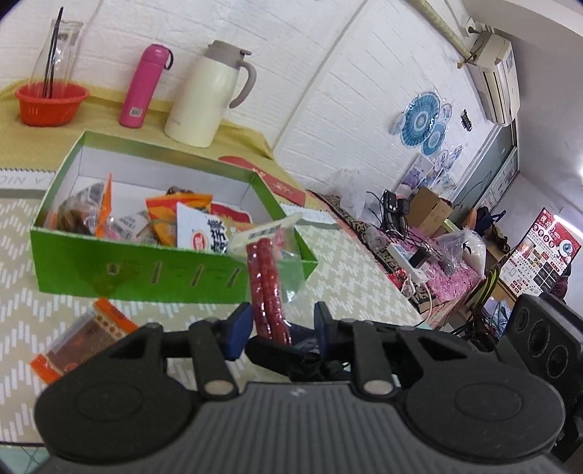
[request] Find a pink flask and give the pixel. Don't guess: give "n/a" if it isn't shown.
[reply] <145, 85>
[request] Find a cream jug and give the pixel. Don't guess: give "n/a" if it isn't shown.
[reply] <207, 95>
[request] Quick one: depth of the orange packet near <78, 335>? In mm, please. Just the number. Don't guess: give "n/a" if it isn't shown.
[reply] 144
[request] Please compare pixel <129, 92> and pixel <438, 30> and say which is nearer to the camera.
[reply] pixel <129, 92>
